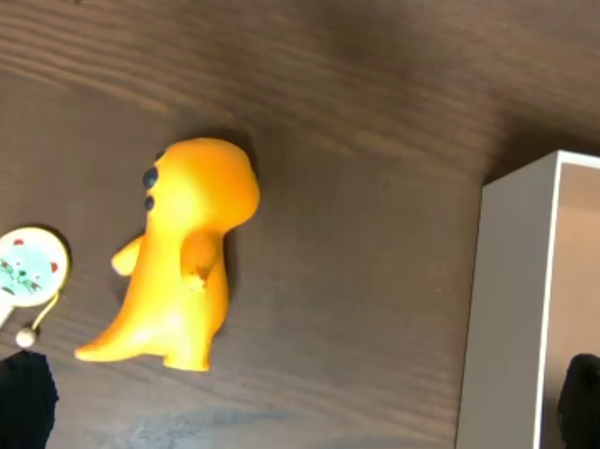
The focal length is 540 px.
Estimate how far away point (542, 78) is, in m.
0.415
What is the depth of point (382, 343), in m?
0.365
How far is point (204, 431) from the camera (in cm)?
34.4
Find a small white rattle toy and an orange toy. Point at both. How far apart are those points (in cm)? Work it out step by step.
Small white rattle toy: pixel (27, 259), depth ≈ 34.5 cm
Orange toy: pixel (201, 201), depth ≈ 31.1 cm
Offset across the image ≈ 12.5 cm
Depth offset = 34.5 − 31.1 = 3.4 cm
Total distance = √(offset across the image² + depth offset²) = √(12.5² + 3.4²) = 13.0 cm
